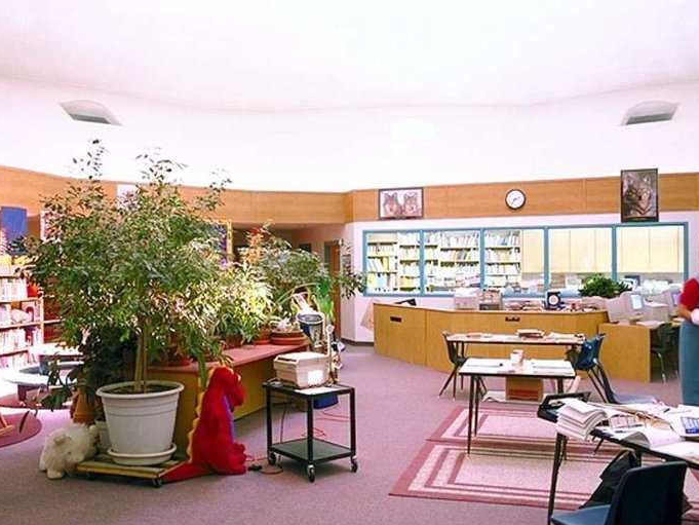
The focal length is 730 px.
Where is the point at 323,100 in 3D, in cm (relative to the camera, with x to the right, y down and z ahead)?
(-50, -309, 1419)

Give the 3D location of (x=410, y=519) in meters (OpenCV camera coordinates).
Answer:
(0.38, 1.63, 4.57)

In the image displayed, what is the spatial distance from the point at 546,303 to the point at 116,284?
7077 millimetres

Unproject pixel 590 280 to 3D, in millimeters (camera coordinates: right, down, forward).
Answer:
(3664, 290, 11276)

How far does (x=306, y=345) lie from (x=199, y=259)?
264cm

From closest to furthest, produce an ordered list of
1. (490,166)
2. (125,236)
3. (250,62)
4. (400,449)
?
(125,236)
(400,449)
(250,62)
(490,166)

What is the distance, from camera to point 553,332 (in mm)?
9891

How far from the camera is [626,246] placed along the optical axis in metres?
13.1

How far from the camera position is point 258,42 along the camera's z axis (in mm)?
11165

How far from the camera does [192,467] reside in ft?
18.1

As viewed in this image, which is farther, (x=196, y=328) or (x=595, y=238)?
(x=595, y=238)

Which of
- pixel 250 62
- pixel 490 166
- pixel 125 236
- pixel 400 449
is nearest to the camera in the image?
pixel 125 236

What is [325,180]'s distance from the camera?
1485cm

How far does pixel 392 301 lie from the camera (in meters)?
13.9

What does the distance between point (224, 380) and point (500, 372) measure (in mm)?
2326

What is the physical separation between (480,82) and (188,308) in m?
9.04

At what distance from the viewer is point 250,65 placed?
1210 cm

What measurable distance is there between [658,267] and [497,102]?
425cm

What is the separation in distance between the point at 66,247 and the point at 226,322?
1455 millimetres

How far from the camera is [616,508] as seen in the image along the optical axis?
2952 mm

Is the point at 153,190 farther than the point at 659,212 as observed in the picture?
No

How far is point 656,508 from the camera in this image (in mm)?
3076

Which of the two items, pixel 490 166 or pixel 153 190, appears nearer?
pixel 153 190
